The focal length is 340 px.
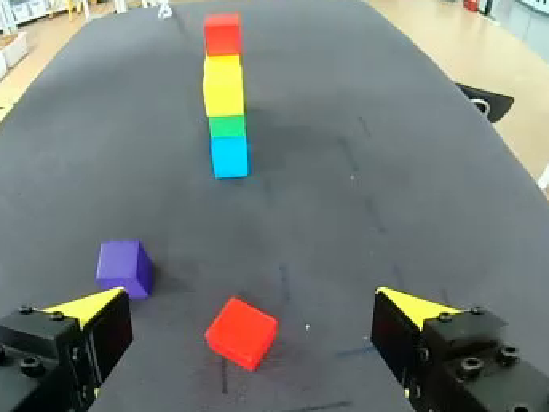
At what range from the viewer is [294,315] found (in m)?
0.217

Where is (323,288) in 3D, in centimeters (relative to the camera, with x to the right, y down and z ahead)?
(3.4, 5.8, 23.0)

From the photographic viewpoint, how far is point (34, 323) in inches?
2.49

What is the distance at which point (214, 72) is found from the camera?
0.247 m

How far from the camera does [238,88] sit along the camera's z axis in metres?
0.246

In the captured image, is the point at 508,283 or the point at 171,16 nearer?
the point at 508,283

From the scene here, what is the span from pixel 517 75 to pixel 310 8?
8.436ft

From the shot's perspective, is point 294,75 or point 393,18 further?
point 393,18

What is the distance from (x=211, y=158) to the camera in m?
0.315

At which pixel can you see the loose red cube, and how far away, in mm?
[240,334], 179 mm

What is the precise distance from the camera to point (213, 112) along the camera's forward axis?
0.257 meters

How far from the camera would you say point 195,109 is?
0.371 metres

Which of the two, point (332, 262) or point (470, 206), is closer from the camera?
point (332, 262)

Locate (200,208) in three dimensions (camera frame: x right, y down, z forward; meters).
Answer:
(-0.061, 0.002, 0.276)

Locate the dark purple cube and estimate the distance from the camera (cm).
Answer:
(122, 267), 20.3 cm

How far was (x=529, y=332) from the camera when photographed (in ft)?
0.631

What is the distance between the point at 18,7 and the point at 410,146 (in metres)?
5.499

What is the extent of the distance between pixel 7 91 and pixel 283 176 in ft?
9.939

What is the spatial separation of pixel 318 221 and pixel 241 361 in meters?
0.130
